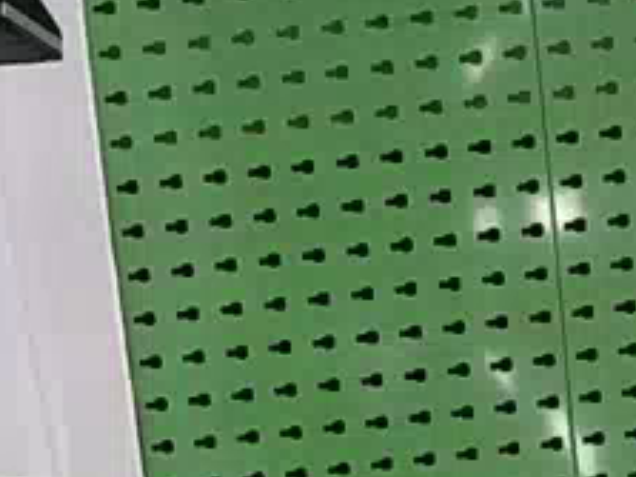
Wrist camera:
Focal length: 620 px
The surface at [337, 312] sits 27.4 inches from the camera.
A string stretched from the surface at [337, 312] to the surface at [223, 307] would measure 5.1 inches.
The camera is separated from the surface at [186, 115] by 27.6 inches.
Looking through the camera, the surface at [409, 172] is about 27.2 inches away.
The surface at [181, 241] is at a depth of 27.6 inches.
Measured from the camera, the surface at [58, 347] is 26.3 inches away.
